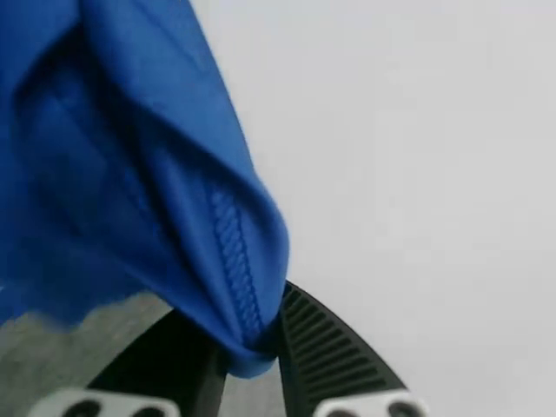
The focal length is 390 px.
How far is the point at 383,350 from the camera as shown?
1.361 ft

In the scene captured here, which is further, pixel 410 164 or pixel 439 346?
pixel 439 346

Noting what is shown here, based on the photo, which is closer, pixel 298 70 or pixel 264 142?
pixel 298 70

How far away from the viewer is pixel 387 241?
1.071ft

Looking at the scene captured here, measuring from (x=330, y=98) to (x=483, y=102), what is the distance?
95 millimetres

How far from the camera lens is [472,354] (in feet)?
1.22

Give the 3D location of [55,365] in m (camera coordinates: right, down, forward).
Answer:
(-0.111, 0.075, 0.188)

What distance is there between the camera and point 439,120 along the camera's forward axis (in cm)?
25.2

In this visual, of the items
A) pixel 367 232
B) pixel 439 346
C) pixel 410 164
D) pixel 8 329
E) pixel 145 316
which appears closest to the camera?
pixel 8 329

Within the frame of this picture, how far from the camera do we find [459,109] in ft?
0.80

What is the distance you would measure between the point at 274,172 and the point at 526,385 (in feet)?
1.04

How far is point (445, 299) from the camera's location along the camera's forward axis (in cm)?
34.3

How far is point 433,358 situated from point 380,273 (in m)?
0.12

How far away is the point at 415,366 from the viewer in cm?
41.0

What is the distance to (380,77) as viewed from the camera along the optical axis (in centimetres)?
24.7

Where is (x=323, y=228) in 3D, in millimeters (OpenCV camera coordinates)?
(32, 17, 344)

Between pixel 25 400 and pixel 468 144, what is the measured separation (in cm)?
28.0

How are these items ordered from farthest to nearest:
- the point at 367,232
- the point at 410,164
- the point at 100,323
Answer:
the point at 367,232 > the point at 410,164 > the point at 100,323

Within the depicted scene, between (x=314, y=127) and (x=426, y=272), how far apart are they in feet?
0.51

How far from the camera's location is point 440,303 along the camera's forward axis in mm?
347

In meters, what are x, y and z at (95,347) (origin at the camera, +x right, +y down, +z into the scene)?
(-0.102, 0.074, 0.210)

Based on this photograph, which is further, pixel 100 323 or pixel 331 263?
pixel 331 263

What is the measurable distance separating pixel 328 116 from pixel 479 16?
0.11 metres
